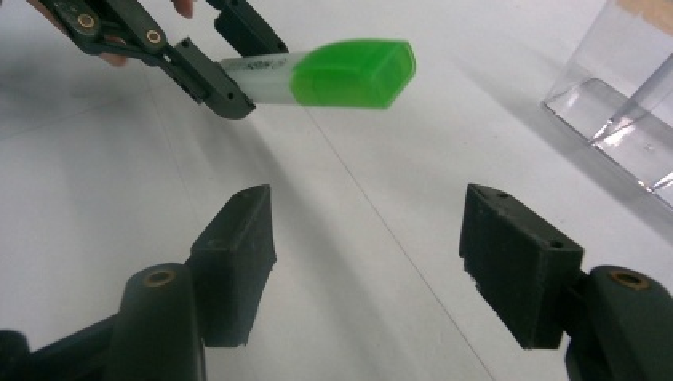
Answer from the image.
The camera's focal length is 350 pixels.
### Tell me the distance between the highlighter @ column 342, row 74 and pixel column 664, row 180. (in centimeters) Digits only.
20.4

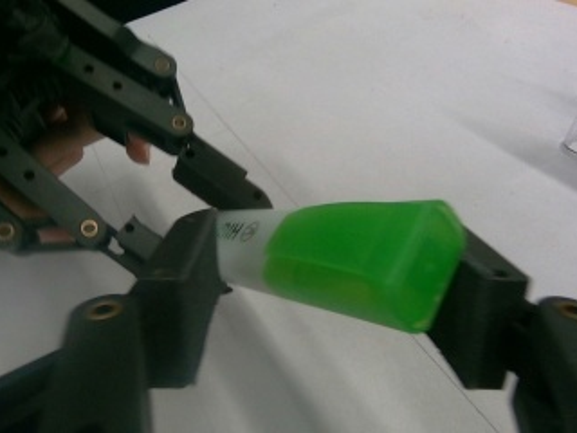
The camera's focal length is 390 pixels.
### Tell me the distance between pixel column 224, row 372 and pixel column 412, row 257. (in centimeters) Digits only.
13.3

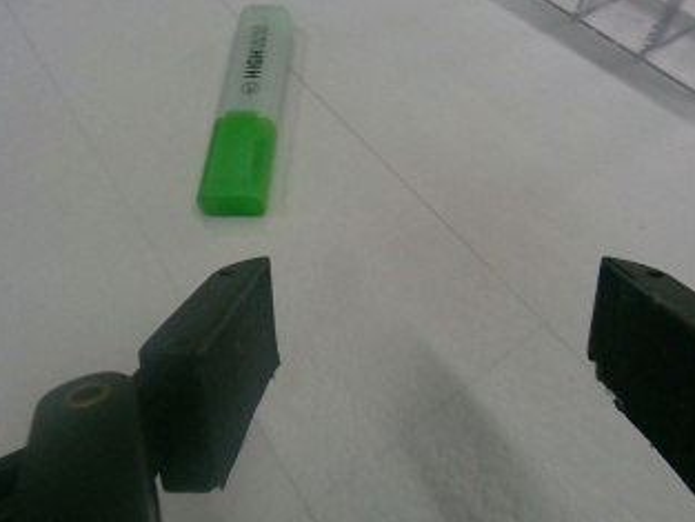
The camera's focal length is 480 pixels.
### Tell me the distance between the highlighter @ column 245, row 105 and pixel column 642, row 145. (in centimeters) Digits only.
16.9

